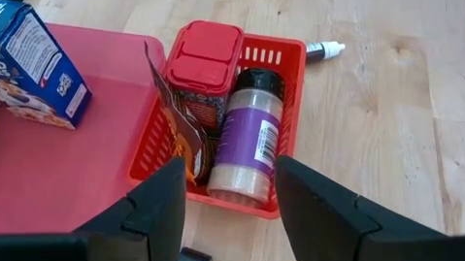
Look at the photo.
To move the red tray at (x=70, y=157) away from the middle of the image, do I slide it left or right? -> left
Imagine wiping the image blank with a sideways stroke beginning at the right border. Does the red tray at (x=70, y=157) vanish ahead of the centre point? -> no
